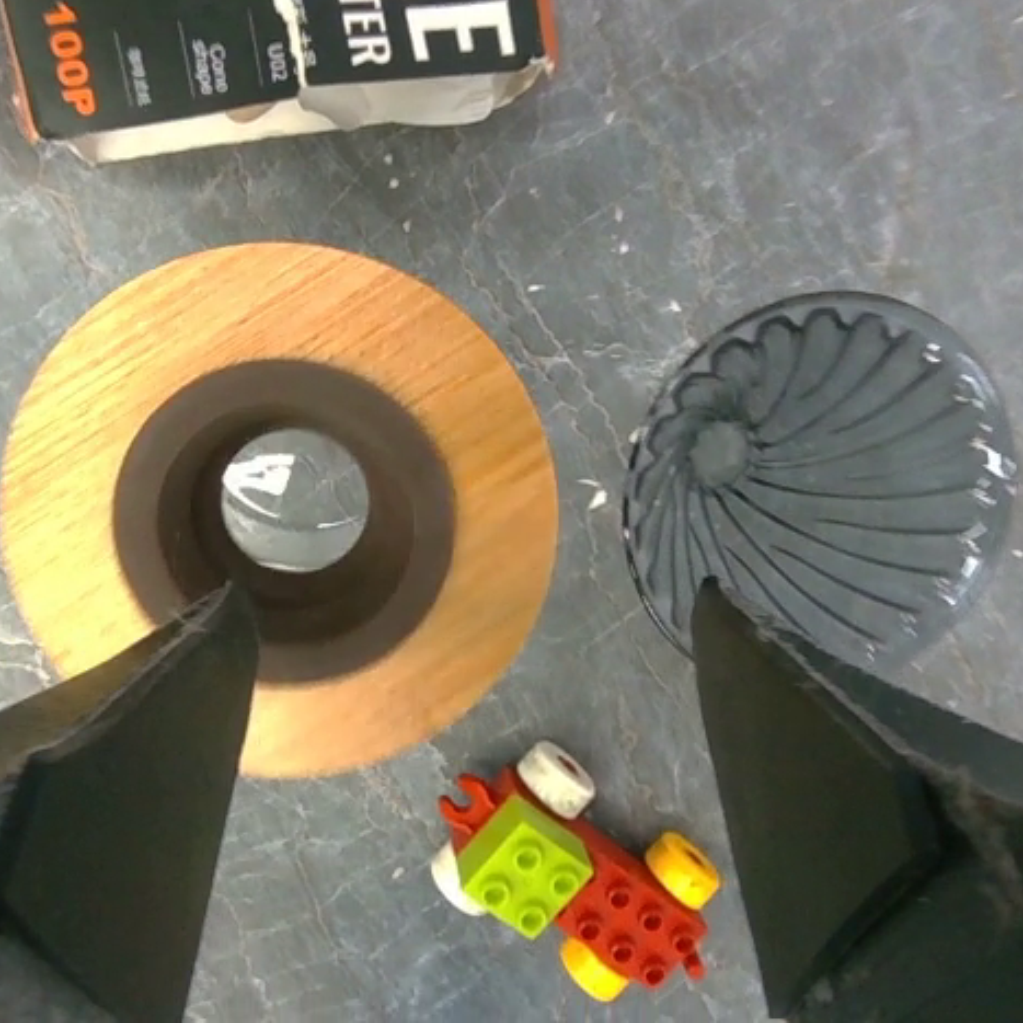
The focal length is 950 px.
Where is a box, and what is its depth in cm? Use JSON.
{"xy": [176, 60], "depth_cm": 23.2}
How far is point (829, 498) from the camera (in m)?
0.30
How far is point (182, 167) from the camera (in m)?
0.29
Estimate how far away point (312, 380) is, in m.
0.17
